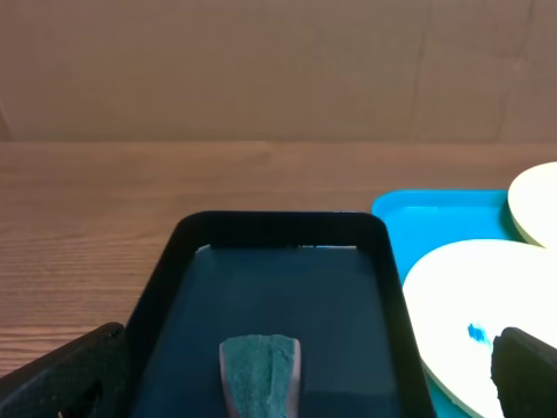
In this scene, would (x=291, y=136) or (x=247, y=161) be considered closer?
(x=247, y=161)

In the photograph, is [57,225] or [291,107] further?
[291,107]

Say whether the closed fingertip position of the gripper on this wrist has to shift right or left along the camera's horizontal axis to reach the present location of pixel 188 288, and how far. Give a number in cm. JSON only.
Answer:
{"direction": "left", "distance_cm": 8.4}

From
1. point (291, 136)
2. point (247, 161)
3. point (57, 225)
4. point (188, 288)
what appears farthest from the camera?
point (291, 136)

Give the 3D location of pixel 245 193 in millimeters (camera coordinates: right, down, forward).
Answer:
(-40, -19, 473)

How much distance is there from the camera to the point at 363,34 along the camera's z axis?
0.524 metres

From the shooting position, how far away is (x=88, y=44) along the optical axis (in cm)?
57.3

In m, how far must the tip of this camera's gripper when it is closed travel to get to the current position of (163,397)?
0.195

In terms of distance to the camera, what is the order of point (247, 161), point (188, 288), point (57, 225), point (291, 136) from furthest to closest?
point (291, 136)
point (247, 161)
point (57, 225)
point (188, 288)

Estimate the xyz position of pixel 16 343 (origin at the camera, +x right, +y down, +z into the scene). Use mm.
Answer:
(-195, 101, 299)

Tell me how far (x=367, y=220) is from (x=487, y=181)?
0.762 ft

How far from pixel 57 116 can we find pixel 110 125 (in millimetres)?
85

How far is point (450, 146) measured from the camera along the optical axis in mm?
562

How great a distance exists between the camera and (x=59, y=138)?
25.90 inches

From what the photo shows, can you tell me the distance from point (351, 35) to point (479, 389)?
0.468 m

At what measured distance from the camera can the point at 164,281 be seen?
31.0cm

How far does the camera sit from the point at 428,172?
0.497m

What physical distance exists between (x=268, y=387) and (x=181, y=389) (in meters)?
0.066

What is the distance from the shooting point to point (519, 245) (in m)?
0.316

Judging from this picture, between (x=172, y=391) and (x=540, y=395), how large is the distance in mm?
232

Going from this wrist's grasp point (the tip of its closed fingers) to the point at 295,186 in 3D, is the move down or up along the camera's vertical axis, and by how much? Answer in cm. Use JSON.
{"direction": "up", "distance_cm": 6.3}

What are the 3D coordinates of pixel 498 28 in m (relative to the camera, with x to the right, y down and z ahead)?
(0.308, -0.253, 0.499)

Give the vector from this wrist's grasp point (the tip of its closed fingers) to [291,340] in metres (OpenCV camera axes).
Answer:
(0.001, 0.054, 0.156)

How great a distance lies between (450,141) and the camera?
59.0 centimetres

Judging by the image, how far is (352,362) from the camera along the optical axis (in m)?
0.261

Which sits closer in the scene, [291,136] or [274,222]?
[274,222]

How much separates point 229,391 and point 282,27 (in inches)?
18.72
